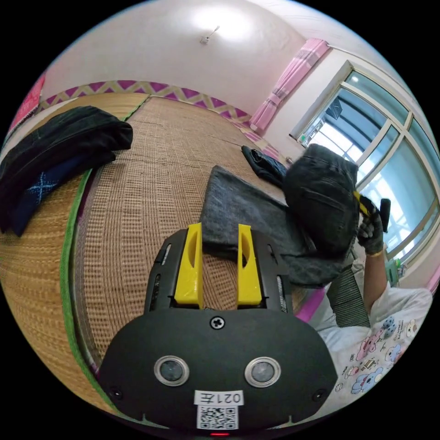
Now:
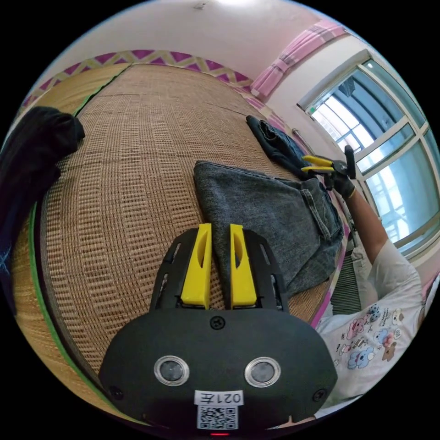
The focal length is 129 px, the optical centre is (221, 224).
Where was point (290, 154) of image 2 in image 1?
[274, 172]
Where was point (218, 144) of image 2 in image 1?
[218, 163]
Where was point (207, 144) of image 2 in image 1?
[210, 163]
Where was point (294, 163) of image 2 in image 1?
[277, 178]
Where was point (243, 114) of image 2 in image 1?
[239, 145]
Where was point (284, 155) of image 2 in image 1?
[269, 172]
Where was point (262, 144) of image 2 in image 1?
[252, 165]
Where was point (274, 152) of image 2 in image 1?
[261, 170]
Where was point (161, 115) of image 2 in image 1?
[179, 142]
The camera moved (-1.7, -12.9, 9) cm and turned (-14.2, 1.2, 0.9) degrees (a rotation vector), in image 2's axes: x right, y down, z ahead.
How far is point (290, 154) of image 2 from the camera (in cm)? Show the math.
Same point in image 1: (274, 172)
Lens distortion: too large to triangulate
Estimated depth ≈ 41.6 cm
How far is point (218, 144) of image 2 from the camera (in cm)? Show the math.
Same point in image 1: (218, 163)
Lens distortion: too large to triangulate
Estimated depth ≈ 30.8 cm
